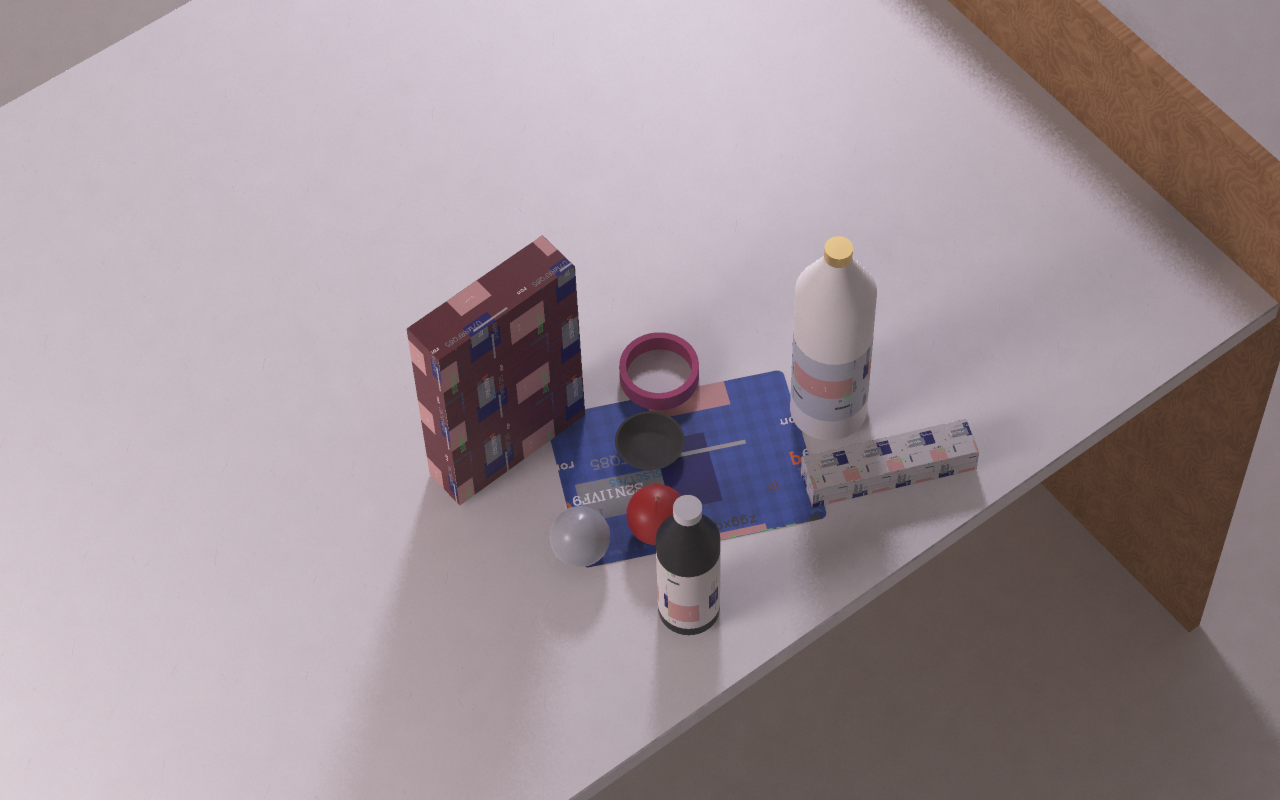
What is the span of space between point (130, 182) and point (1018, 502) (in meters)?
1.396

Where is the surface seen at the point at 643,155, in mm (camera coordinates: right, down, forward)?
(4, -297, 3434)

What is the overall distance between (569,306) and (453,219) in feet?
1.311

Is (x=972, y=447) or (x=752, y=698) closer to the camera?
(x=972, y=447)

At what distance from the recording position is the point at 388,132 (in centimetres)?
346.2

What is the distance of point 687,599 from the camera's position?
9.864ft

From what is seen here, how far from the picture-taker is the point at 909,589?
157.61 inches

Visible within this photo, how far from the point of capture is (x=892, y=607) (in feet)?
13.084

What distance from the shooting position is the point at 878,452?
3.151m

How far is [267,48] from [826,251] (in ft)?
3.022

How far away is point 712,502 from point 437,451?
31.4 centimetres

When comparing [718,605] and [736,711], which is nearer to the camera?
[718,605]

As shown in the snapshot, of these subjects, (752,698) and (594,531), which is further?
(752,698)

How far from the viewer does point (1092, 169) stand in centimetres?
340.8

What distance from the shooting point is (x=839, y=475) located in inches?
123.44

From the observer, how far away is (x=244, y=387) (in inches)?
128.44

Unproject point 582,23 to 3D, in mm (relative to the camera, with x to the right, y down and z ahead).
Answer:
(-72, -473, 3550)
